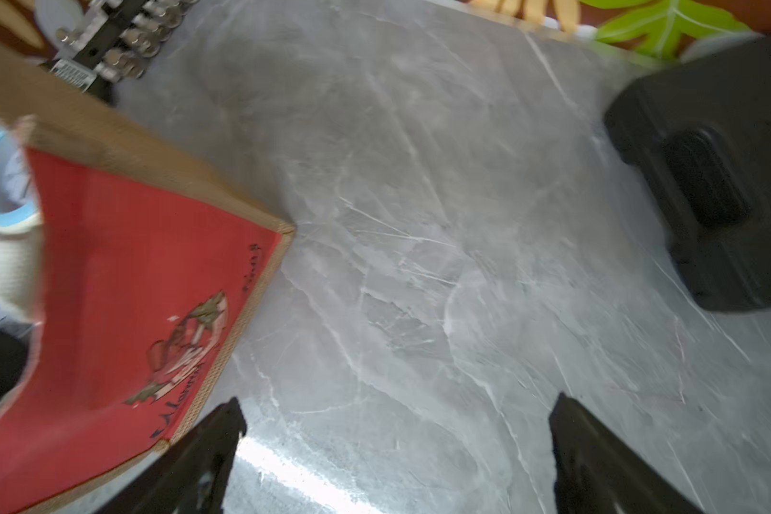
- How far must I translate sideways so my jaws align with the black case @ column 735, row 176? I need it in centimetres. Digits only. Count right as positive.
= 32.2
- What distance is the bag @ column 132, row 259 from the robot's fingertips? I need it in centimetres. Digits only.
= 18.3
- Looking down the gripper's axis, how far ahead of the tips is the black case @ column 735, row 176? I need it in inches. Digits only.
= 9.1
